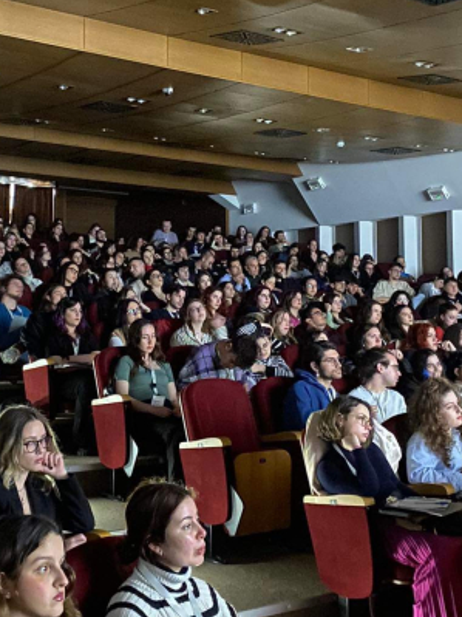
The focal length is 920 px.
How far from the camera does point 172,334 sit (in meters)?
5.75

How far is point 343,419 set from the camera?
3302 mm

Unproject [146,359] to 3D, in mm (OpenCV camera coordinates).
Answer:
(-441, 262, 4738)

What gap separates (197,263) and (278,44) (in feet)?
9.95

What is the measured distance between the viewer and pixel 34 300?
6.07 m

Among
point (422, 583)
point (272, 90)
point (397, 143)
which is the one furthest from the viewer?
point (397, 143)

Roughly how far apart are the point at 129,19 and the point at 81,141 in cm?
448

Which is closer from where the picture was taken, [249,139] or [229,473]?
[229,473]

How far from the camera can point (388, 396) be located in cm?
437

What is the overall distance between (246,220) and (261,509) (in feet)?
38.9

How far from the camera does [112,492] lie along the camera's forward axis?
14.7ft

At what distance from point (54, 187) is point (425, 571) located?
39.7 feet

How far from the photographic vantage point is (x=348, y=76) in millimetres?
8618

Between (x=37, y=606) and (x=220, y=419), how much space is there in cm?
237

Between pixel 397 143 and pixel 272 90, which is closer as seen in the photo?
pixel 272 90

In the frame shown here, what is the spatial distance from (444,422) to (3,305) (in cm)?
328

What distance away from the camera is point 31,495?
2.63 meters

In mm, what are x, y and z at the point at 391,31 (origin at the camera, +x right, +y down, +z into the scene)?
(1209, -2085, 6886)

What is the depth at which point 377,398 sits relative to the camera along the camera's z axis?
4.31m

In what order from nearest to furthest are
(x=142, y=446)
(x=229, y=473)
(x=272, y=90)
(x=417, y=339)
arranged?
1. (x=229, y=473)
2. (x=142, y=446)
3. (x=417, y=339)
4. (x=272, y=90)

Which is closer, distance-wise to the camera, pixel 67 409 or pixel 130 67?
pixel 67 409

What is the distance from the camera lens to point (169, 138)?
1115 cm

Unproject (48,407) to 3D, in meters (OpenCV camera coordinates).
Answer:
(-1.02, 0.55, 5.12)
